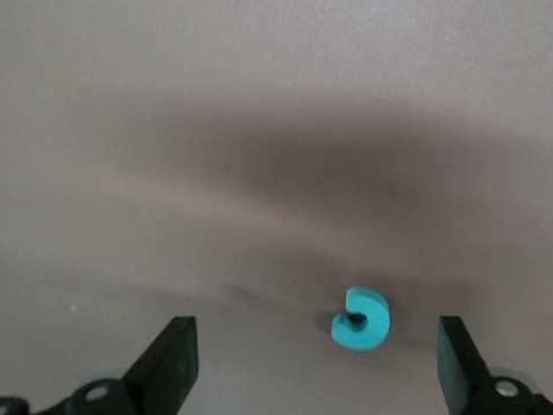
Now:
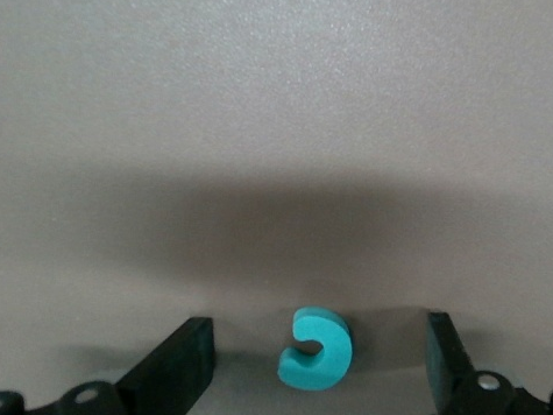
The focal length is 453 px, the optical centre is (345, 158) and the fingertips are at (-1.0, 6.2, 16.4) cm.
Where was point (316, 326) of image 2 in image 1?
[363, 303]
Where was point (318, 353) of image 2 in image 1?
[363, 322]
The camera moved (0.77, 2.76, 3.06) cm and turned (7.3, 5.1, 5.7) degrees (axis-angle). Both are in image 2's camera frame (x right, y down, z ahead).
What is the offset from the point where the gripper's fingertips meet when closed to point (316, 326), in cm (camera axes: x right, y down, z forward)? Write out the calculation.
In image 1: (363, 303)
Lens distortion: small
Corrected for the turn = (363, 303) rotated by (-7.3, -5.1, -5.7) degrees = (341, 369)
Disparity in y = 369 - 326 = 43 px
Pixels from centre = 369 - 158 = 211 px
Depth = (focal length * move down - pixels from centre * move ahead) / disparity = (453 * 2.76 - 211 * 3.06) / 43 = (1250.28 - 645.66) / 43 = 604.62 / 43 = 14.1 cm
Right of the camera = (x - centre x) * depth / focal length = (316 - 345) * 14.1 / 453 = -0.9 cm
Down from the camera = (y - centre y) * depth / focal length = (326 - 158) * 14.1 / 453 = 5.2 cm
From the fingertips = (right, down, depth) - fingertips = (-0.9, 5.2, 14.1) - (-1.0, 6.2, 16.4) = (0.1, -1.0, -2.3) cm
Is that point where the fingertips would close? maybe
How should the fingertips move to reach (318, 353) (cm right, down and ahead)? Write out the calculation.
In image 1: (363, 322)
Lens distortion: small
Corrected for the turn = (363, 322) rotated by (-7.3, -5.1, -5.7) degrees = (343, 390)
Disparity in y = 390 - 353 = 37 px
Pixels from centre = 390 - 158 = 232 px
Depth = (focal length * move down - pixels from centre * move ahead) / disparity = (453 * 2.76 - 232 * 3.06) / 37 = (1250.28 - 709.92) / 37 = 540.36 / 37 = 14.6 cm
Right of the camera = (x - centre x) * depth / focal length = (318 - 345) * 14.6 / 453 = -0.9 cm
Down from the camera = (y - centre y) * depth / focal length = (353 - 158) * 14.6 / 453 = 6.3 cm
From the fingertips = (right, down, depth) - fingertips = (-0.9, 6.3, 14.6) - (-1.0, 6.2, 16.4) = (0.1, 0.1, -1.8) cm
Is that point where the fingertips would close? yes
